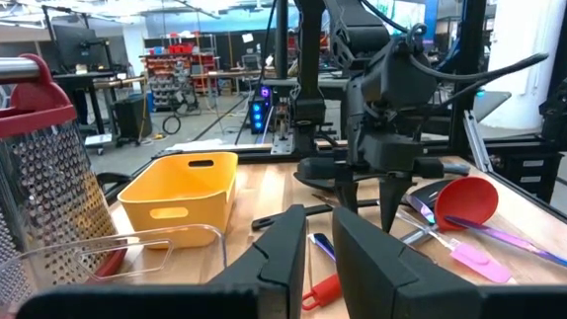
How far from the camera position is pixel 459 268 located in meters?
0.348

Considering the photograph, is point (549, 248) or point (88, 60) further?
point (88, 60)

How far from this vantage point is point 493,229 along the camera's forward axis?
0.383 m

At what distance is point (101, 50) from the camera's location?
11.908 ft

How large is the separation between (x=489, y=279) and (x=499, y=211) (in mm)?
161

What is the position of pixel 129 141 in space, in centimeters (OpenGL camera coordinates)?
(-169.0, 19.5, -353.9)

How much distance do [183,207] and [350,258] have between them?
36.0cm

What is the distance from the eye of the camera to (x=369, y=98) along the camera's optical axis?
1.093 feet

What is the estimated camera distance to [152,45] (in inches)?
169.13

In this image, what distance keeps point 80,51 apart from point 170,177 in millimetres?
3626

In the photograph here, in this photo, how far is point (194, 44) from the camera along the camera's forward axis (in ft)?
14.336

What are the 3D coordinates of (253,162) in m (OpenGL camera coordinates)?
(-0.065, -0.007, -0.699)

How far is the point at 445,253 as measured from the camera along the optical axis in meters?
0.371

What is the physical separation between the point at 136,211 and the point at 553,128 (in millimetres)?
879

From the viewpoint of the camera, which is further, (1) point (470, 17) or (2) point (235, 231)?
(1) point (470, 17)

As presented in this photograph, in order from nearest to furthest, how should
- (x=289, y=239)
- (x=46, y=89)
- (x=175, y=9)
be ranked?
(x=289, y=239) → (x=46, y=89) → (x=175, y=9)

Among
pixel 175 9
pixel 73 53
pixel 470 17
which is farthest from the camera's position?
pixel 175 9

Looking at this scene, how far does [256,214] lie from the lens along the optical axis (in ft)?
1.622

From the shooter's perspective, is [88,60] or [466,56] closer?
[466,56]

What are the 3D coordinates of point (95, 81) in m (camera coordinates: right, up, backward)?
(-1.997, 0.828, -3.414)

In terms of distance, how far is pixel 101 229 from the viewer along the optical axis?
0.367m

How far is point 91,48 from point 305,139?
371.1 centimetres

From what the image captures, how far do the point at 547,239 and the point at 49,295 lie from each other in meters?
0.507
